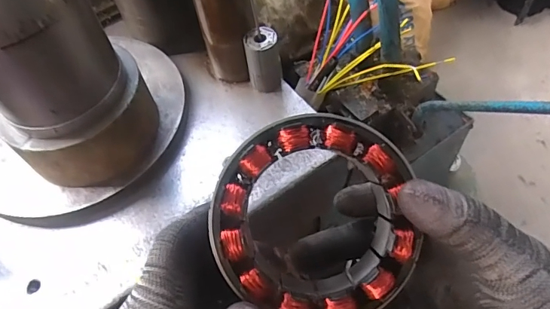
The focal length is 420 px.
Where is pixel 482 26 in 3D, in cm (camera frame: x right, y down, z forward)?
(58.2, -35.8, 118.3)

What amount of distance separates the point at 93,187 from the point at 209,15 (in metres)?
0.22

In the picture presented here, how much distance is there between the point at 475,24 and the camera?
1188 millimetres

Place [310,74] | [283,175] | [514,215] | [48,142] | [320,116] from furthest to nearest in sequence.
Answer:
[514,215], [310,74], [283,175], [48,142], [320,116]

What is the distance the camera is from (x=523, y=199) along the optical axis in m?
0.89

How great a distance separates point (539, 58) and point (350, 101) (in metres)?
0.82

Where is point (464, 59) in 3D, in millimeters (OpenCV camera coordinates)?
(482, -241, 1074)

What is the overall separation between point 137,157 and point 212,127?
0.10 metres

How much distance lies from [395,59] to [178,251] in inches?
16.80

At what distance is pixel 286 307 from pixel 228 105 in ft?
1.06

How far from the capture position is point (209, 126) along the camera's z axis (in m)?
0.50

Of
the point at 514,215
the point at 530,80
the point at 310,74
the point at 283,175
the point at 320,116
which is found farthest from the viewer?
the point at 530,80

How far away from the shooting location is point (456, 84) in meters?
1.07

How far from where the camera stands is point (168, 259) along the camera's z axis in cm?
22.6

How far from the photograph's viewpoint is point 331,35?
607mm

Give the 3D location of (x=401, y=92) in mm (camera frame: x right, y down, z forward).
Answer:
(182, -90, 609)

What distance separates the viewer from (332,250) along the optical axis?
279 mm

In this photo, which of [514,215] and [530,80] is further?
[530,80]

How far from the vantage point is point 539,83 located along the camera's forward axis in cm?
109.7

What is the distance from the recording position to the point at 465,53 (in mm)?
1091

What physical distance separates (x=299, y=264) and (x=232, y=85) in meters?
0.31

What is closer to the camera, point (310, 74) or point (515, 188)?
point (310, 74)
